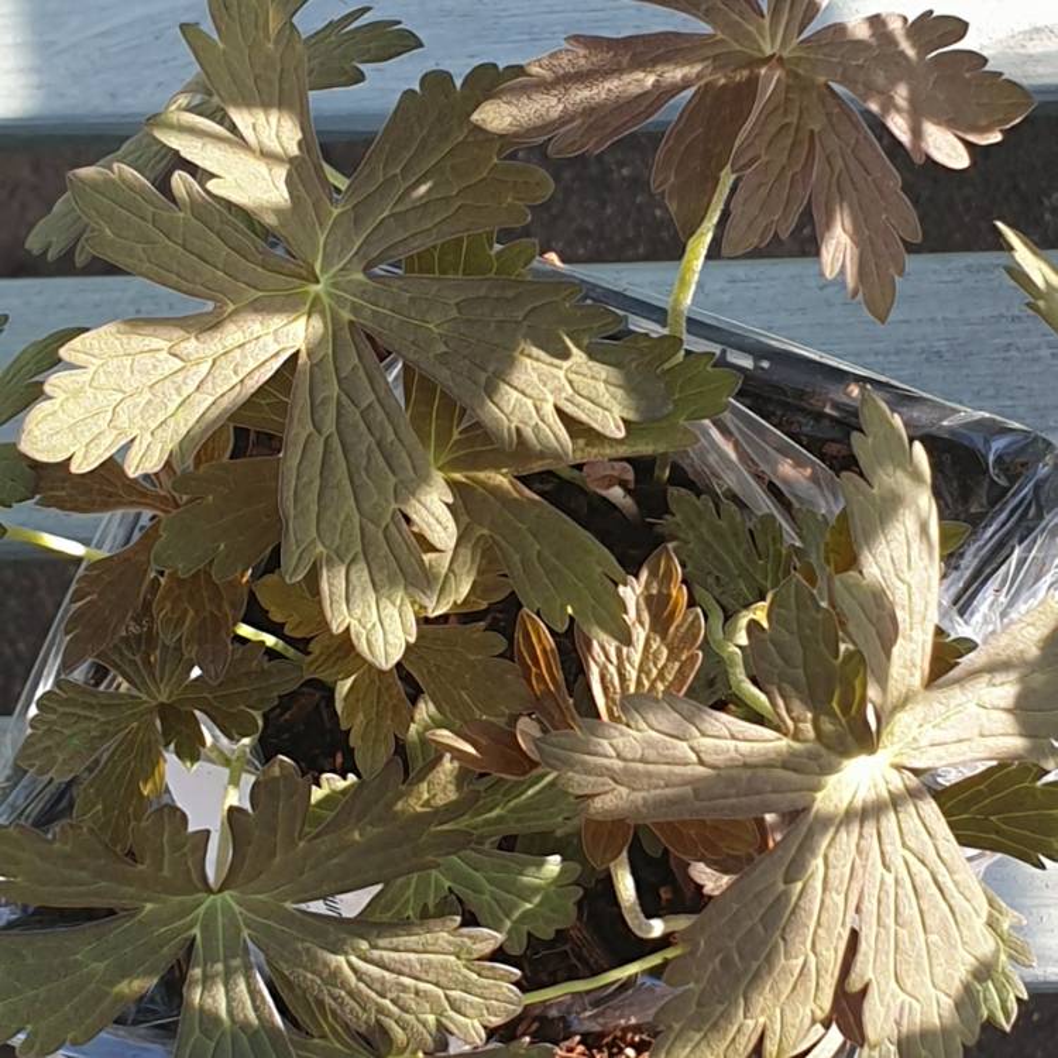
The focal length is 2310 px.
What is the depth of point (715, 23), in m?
0.443
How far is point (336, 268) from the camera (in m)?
0.443
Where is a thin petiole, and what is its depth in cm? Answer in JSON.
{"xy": [603, 978], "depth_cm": 47.4}
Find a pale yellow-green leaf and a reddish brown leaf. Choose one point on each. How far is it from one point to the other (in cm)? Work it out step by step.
Pale yellow-green leaf: at (896, 539), depth: about 42.8 cm
Reddish brown leaf: at (596, 89), depth: about 44.2 cm
Offset in the image plane: about 10.2 cm
Depth offset = 44.2 - 42.8 = 1.4 cm
Distance = sqrt(offset in the image plane^2 + depth offset^2) = sqrt(10.2^2 + 1.4^2) = 10.3 cm
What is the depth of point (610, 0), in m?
0.668
